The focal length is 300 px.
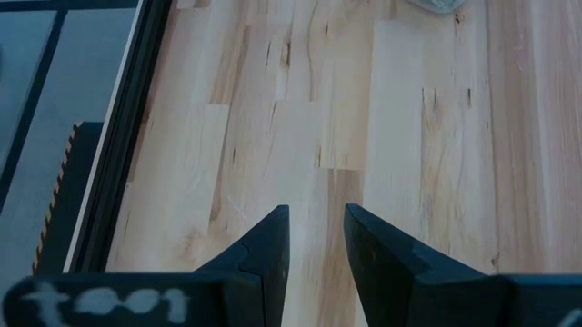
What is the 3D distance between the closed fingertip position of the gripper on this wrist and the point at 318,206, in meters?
0.139

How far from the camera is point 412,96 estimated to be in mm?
255

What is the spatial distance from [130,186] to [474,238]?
0.997 feet

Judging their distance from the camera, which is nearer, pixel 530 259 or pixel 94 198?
pixel 530 259

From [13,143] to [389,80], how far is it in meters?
1.847

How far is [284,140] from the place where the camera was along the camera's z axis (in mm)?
268

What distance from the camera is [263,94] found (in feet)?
0.931

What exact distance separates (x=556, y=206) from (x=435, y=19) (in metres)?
0.186

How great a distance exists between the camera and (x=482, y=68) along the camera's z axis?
0.821 feet

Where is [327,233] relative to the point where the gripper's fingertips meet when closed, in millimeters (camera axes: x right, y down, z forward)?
(18, 36, 131)

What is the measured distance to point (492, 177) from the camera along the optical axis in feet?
0.746

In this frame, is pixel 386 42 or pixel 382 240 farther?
pixel 386 42

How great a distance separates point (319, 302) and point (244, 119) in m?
0.173

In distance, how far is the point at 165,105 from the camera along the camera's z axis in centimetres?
30.1

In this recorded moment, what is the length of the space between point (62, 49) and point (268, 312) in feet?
6.523

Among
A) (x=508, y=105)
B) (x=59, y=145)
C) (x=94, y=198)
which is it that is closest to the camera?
(x=508, y=105)

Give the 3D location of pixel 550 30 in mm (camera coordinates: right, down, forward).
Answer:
(218, -116, 247)

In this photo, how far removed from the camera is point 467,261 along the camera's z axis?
8.52 inches

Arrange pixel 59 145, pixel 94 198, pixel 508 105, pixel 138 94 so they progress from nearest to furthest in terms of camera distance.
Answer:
pixel 508 105 < pixel 94 198 < pixel 138 94 < pixel 59 145

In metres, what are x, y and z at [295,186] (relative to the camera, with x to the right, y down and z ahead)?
(0.002, 0.017, 0.255)

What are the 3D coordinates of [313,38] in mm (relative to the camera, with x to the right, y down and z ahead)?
(20, -126, 289)

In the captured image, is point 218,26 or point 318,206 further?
point 218,26

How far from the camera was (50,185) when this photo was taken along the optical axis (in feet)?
4.293

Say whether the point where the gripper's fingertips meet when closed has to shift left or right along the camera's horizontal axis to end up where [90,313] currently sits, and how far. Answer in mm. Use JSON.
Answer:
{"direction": "left", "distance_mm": 35}

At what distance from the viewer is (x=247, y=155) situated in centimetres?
27.1

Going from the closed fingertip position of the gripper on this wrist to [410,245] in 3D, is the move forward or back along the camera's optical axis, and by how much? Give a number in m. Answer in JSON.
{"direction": "back", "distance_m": 0.037}

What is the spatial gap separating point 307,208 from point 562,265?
185mm
